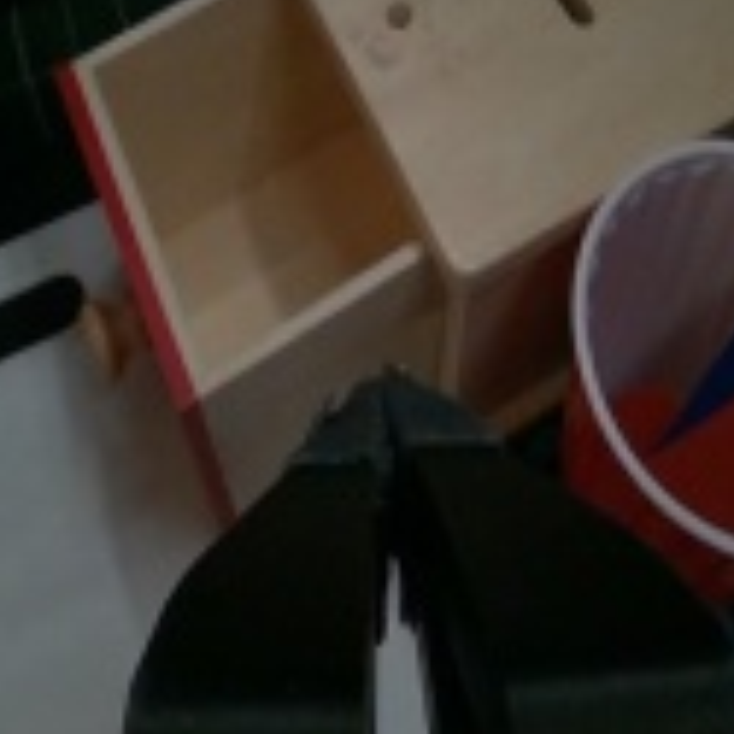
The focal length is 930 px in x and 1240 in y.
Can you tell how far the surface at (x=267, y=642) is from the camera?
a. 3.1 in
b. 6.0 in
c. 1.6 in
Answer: a.
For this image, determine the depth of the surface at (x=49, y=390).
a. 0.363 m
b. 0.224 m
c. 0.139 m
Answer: a.
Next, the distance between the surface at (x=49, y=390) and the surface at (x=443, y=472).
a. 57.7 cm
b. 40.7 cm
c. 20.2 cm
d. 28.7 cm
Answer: d.
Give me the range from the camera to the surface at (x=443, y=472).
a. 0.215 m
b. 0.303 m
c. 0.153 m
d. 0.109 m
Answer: d.
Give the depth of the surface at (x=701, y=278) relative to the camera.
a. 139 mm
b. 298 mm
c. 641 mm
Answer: b.
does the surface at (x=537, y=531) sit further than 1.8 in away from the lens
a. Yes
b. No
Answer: a.
